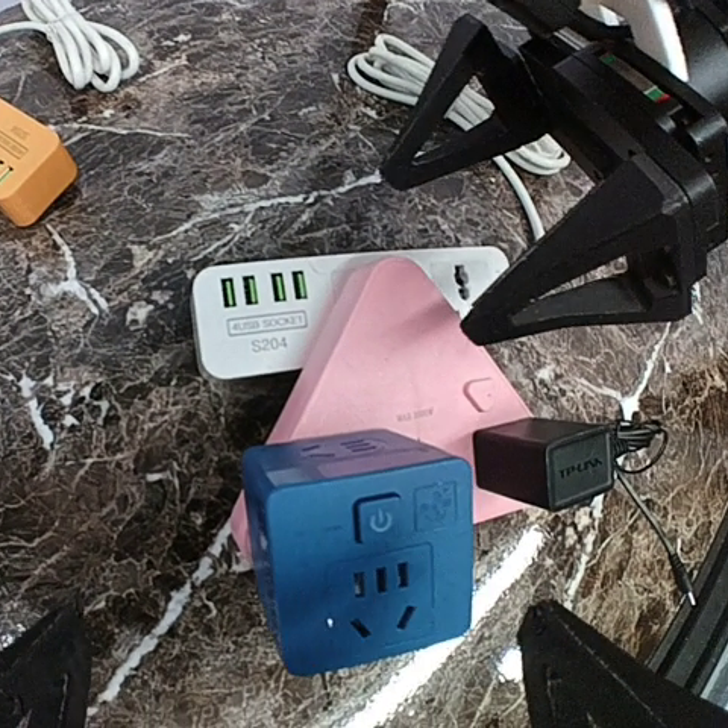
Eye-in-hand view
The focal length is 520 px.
Looking at the gripper, you'd find the orange socket strip off to the left in this shot.
The orange socket strip is the target; the vertical direction the blue cube socket needs to travel in the image is up.
The sideways direction that takes the gripper away from the blue cube socket is left.
Compared with the blue cube socket, the orange socket strip is, in distance from the camera, farther.
